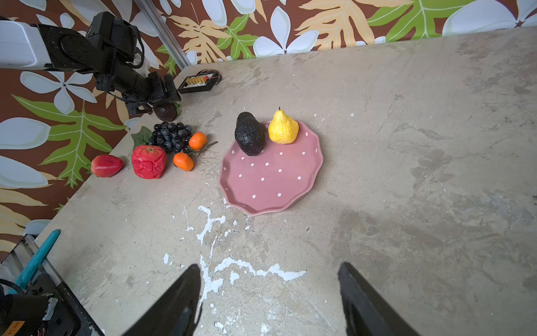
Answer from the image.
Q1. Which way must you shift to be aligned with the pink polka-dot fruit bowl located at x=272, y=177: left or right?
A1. Right.

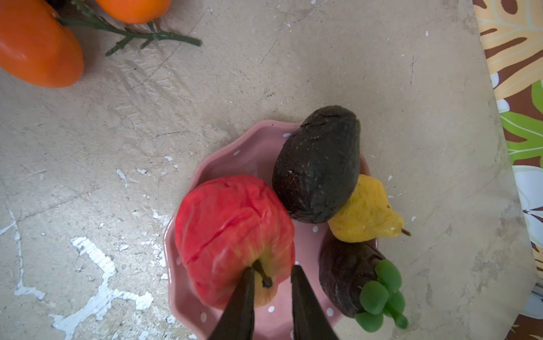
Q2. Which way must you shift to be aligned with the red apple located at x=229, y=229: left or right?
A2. Left.

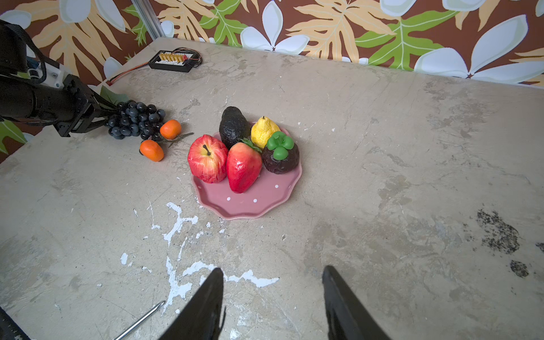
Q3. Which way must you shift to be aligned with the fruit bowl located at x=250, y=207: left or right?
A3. Left.

